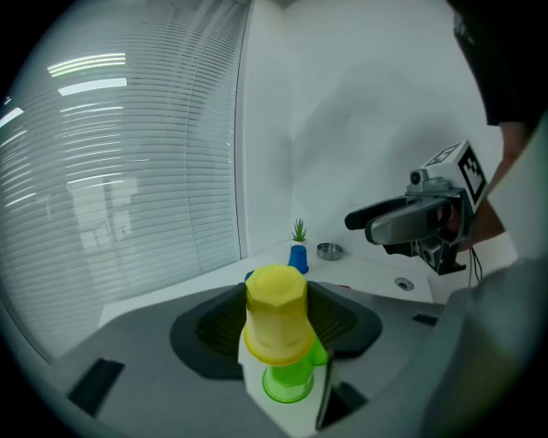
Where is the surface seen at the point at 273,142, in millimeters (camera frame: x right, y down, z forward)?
(-2, -331, 513)

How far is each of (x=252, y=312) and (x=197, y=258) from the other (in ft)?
1.297

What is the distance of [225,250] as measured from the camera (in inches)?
18.32

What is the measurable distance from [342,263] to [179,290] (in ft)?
1.764

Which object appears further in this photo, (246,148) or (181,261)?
(246,148)

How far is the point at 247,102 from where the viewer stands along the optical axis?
392 mm

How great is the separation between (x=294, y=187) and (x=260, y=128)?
313 millimetres

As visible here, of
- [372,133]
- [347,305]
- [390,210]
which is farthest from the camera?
[372,133]

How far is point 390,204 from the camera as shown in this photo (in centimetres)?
15.3

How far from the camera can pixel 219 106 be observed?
346 mm

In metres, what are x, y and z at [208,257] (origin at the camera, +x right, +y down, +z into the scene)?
(-0.233, 0.138, 0.420)

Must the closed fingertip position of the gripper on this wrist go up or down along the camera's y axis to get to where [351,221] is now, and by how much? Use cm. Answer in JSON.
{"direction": "up", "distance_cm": 4.8}

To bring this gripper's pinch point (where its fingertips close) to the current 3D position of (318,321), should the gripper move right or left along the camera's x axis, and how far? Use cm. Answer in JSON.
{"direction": "right", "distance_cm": 2.2}

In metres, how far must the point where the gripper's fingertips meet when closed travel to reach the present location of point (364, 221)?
0.146

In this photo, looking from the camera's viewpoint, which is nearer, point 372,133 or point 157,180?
point 157,180

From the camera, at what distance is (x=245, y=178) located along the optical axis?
452 millimetres

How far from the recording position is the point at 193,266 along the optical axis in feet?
1.264

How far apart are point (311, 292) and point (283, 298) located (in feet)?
0.070

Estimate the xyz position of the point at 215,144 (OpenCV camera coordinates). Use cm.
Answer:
(-19.6, -24.9, 37.5)

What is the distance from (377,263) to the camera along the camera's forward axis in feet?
1.283

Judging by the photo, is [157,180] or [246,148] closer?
[157,180]

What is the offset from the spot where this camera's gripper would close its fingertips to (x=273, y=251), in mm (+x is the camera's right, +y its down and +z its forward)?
(-10, 89, 442)

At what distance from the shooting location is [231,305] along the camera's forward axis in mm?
71

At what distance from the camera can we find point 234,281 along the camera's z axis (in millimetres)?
357

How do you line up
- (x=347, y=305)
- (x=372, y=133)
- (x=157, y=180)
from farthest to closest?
(x=372, y=133), (x=157, y=180), (x=347, y=305)

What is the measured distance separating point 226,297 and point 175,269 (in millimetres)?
411

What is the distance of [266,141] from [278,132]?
0.317 ft
